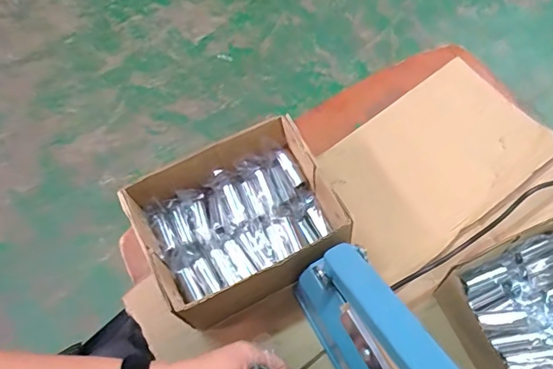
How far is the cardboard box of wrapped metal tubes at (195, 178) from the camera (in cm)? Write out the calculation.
Endpoints: (149, 266), (321, 176)
True size ≈ 20.2 cm
Size in pixels = √((321 - 149)² + (266 - 176)²) = 194 px
Focal length ≈ 450 px
Depth = focal length · true size / size in pixels = 450 · 20.2 / 194 = 46.9 cm
